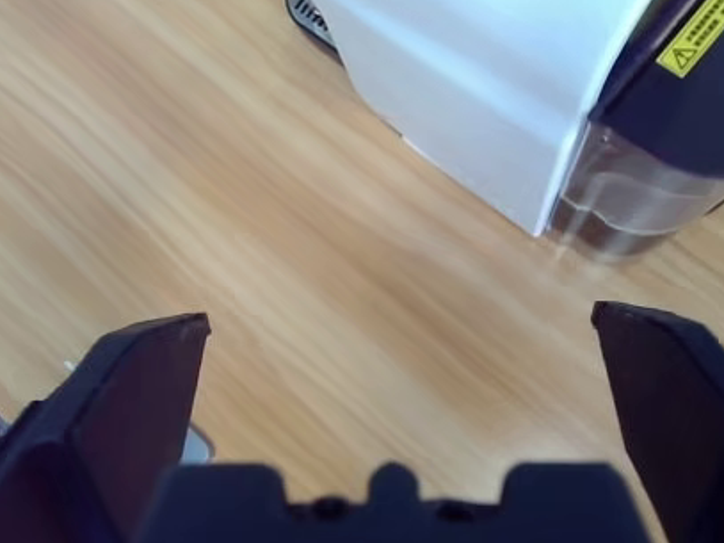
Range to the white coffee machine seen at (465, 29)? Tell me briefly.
The white coffee machine seen at (465, 29) appears at a camera distance of 0.228 meters.
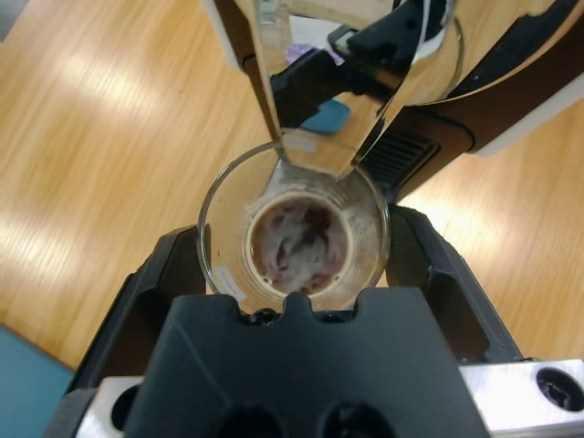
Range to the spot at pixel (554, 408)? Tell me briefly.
The spot at pixel (554, 408) appears at a camera distance of 0.043 meters.
